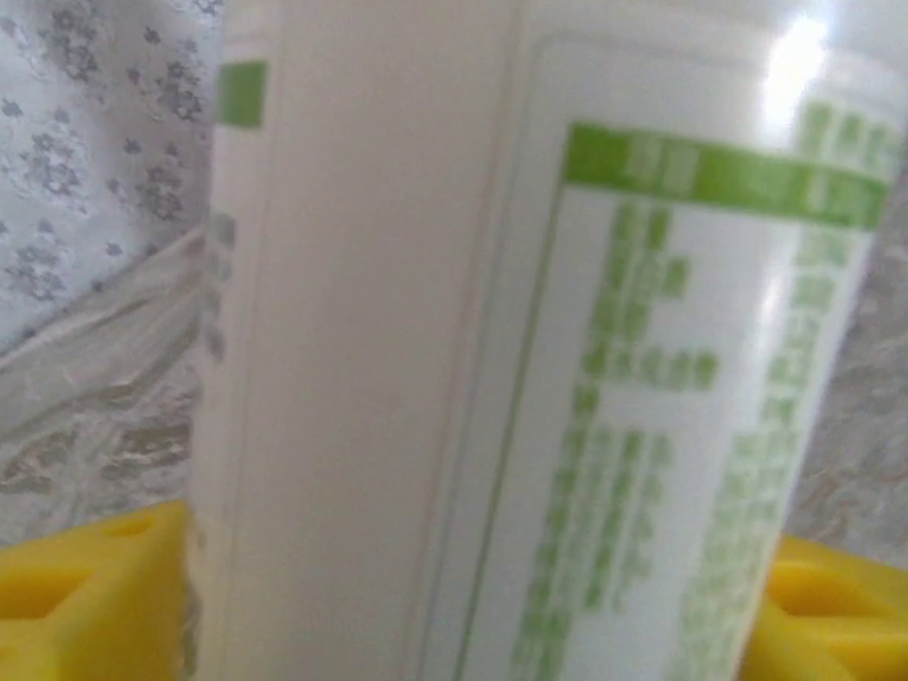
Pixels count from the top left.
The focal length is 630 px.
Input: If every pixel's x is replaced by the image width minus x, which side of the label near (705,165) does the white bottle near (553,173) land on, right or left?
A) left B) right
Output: B
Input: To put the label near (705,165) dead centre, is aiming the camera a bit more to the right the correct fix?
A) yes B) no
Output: A
